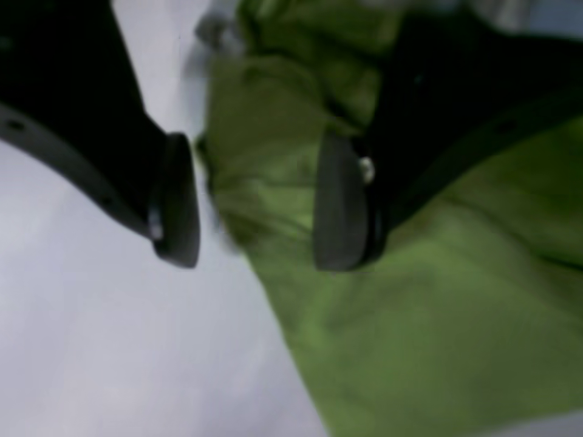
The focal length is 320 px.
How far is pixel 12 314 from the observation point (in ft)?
0.426

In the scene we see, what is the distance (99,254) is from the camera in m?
0.137

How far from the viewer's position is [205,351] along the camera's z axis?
0.489ft

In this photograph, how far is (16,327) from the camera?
130 millimetres

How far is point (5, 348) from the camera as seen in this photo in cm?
12.9

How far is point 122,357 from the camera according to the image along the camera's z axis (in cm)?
13.9

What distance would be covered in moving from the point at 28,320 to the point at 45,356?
17mm

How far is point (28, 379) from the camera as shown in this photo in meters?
0.131

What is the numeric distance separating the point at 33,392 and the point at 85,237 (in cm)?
7.0

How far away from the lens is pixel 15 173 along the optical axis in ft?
0.420

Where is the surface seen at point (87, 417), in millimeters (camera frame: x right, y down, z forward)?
(-89, 87, 136)

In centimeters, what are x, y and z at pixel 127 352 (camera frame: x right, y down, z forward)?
(-7.3, 6.0, 14.0)

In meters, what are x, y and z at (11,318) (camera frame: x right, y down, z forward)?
(-0.119, 0.043, 0.130)

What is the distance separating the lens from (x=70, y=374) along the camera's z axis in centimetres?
13.4

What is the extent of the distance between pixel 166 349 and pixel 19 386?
0.204 ft
